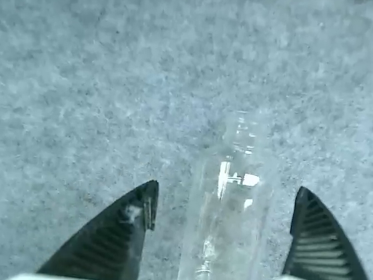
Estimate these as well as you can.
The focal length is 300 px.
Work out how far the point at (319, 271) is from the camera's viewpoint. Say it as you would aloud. Seventy-nine millimetres
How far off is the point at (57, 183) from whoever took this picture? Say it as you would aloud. One hundred sixty-nine millimetres
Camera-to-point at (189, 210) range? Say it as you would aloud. One hundred seventy-five millimetres
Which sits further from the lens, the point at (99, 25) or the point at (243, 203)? The point at (243, 203)
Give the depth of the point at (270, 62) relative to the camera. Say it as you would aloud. One hundred forty-eight millimetres
